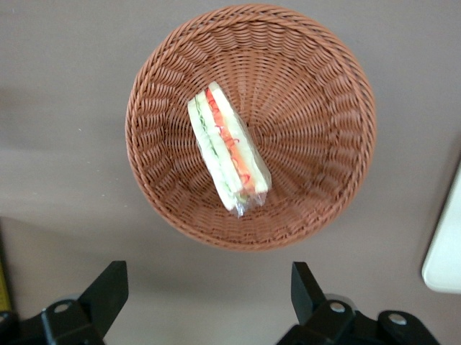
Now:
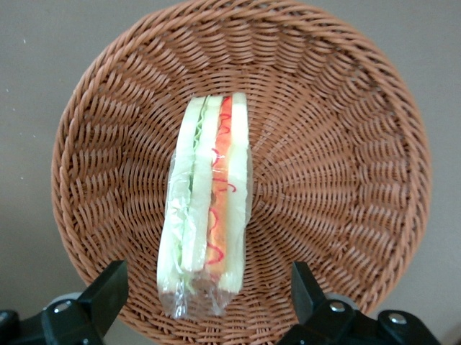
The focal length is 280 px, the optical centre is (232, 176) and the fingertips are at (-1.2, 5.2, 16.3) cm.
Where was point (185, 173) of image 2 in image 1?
[208, 147]
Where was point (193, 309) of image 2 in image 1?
[247, 207]
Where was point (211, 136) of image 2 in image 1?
[210, 119]
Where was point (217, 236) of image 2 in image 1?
[242, 169]
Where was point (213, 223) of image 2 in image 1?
[236, 164]
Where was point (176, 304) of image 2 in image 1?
[238, 210]
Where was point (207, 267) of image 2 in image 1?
[244, 186]
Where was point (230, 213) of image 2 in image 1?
[242, 153]
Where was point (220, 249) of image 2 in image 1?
[246, 174]
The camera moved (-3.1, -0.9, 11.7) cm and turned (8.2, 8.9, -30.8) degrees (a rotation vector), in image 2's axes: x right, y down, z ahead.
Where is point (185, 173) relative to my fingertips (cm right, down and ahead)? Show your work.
Match in image 1: (208, 147)
Lens distortion: small
Without the rotation = (208, 147) rotated by (-8.2, -8.9, 30.8) degrees = (174, 165)
Shift in x = 174 - 185 = -11 px
Pixels from centre = 174 - 232 = -58 px
Depth = (focal length * move right - pixels from centre * move ahead) / shift = (280 * (-3.1) - (-58) * 11.7) / (-11) = (-868 - (-678.6)) / (-11) = -189.4 / (-11) = 17.2 cm
Right of the camera = (x - centre x) * depth / focal length = (185 - 232) * 17.2 / 280 = -2.9 cm
Down from the camera = (y - centre y) * depth / focal length = (173 - 176) * 17.2 / 280 = -0.2 cm
Offset = (right, down, depth) - fingertips = (-2.9, -0.2, 17.2) - (-1.2, 5.2, 16.3) = (-1.7, -5.4, 0.9) cm
Would the fingertips close on that exact spot? no
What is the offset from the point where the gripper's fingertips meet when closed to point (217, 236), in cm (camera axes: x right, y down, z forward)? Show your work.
Match in image 1: (242, 169)
Lens distortion: small
Without the rotation = (242, 169) rotated by (-8.2, -8.9, 30.8) degrees = (192, 202)
Shift in y = 202 - 236 = -34 px
Pixels from centre = 202 - 176 = 26 px
Depth = (focal length * move down - pixels from centre * move ahead) / shift = (280 * (-0.9) - 26 * 11.7) / (-34) = (-252 - 304.2) / (-34) = -556.2 / (-34) = 16.4 cm
Right of the camera = (x - centre x) * depth / focal length = (217 - 232) * 16.4 / 280 = -0.9 cm
Down from the camera = (y - centre y) * depth / focal length = (236 - 176) * 16.4 / 280 = 3.5 cm
Offset = (right, down, depth) - fingertips = (-0.9, 3.5, 16.4) - (-1.2, 5.2, 16.3) = (0.3, -1.7, 0.1) cm
Would the fingertips close on that exact spot? maybe
